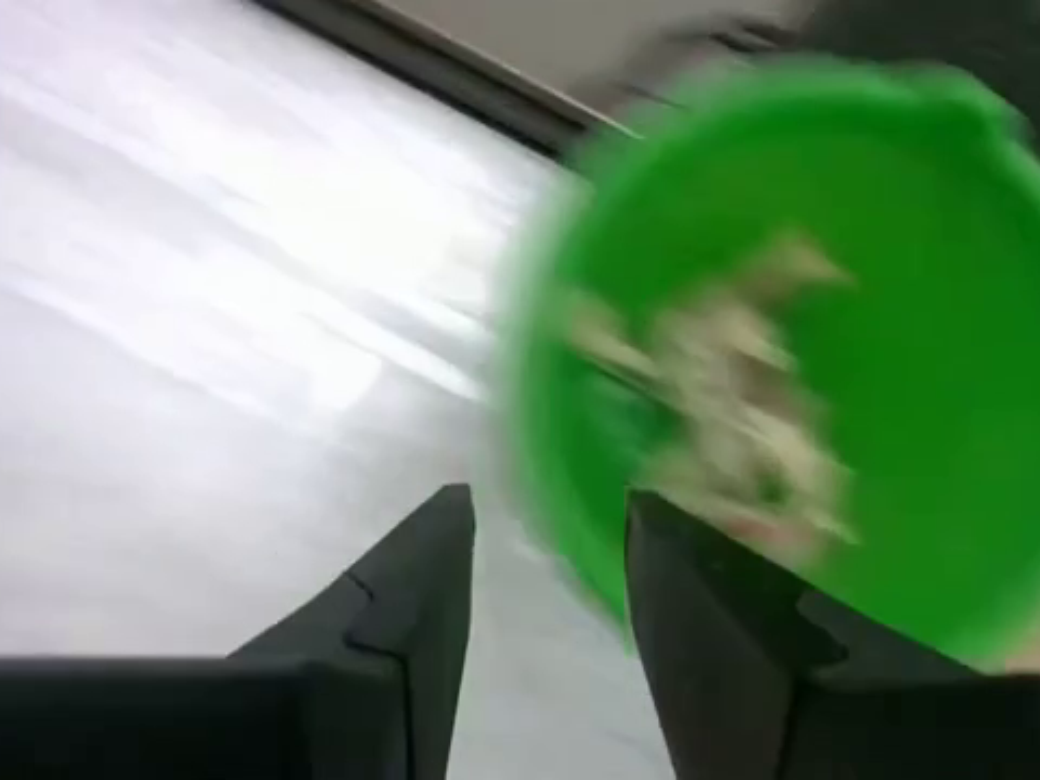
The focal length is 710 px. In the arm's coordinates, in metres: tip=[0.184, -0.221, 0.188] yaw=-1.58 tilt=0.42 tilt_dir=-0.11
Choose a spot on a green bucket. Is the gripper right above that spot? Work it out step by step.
Green bucket: at (1006, 326)
Where the gripper would land: (516, 483)
Offset right in the picture ≈ 0.151 m
Offset up in the picture ≈ 0.045 m
Picture right, in the arm's axes = (cos(yaw), sin(yaw)) = (cos(-1.58), sin(-1.58)) = (-0.009, -1.000)
Picture up, in the arm's axes = (-sin(yaw), cos(yaw)) = (1.000, -0.009)
Move = offset right * picture right + offset up * picture up = 0.151 * (-0.009, -1.000) + 0.045 * (1.000, -0.009) = (0.044, -0.151) m
Goal = tip + move = (0.184, -0.221) + (0.044, -0.151) = (0.228, -0.372) m
Length of the move = sqrt(0.044^2 + (-0.151)^2) = 0.157 m
Lined up (within 0.02 m)? 0.157 >= 0.02, so no
